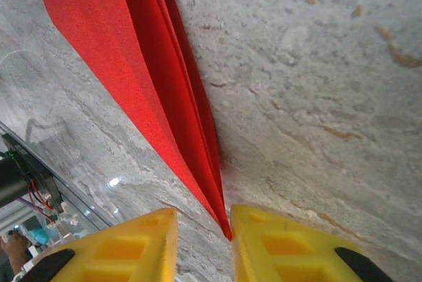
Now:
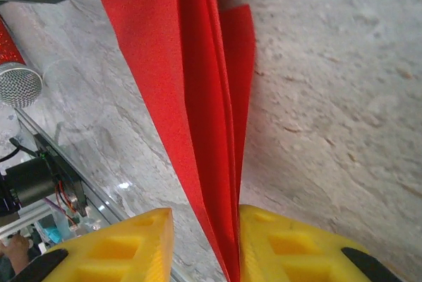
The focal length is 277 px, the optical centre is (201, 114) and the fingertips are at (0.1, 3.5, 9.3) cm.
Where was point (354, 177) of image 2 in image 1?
[281, 126]
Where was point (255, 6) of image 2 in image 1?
out of view
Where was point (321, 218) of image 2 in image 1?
[259, 177]
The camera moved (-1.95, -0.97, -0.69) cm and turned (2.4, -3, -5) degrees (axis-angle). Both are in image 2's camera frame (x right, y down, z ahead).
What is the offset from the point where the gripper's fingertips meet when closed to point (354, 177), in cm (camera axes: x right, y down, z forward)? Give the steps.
Match in image 1: (281, 126)
Lens distortion: small
With the camera's turn undone = (281, 126) rotated by (-2.4, 3, 5) degrees = (295, 146)
Parallax in x = 295 - 354 = -59 px
Pixels from centre = 295 - 201 = 94 px
Depth = (focal length × move right - pixels from centre × move ahead) / parallax = (277 × (-1.95) - 94 × (-0.69)) / (-59) = (-540.15 - (-64.86)) / (-59) = -475.29 / (-59) = 8.1 cm
Right of the camera = (x - centre x) × depth / focal length = (354 - 201) × 8.1 / 277 = 4.5 cm
Down from the camera = (y - centre y) × depth / focal length = (177 - 114) × 8.1 / 277 = 1.8 cm
Offset = (right, down, depth) - fingertips = (4.5, 1.8, 8.1) - (0.1, 3.5, 9.3) = (4.4, -1.7, -1.2) cm
Would the fingertips close on that exact spot? no
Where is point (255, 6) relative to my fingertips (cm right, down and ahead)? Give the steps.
Match in image 1: out of view, so can't triangulate
Estimated depth ≈ 8.4 cm
Right of the camera = (x - centre x) × depth / focal length = (255 - 201) × 8.4 / 277 = 1.6 cm
Down from the camera = (y - centre y) × depth / focal length = (6 - 114) × 8.4 / 277 = -3.3 cm
Offset = (right, down, depth) - fingertips = (1.6, -3.3, 8.4) - (0.1, 3.5, 9.3) = (1.5, -6.8, -0.9) cm
Would the fingertips close on that exact spot? no
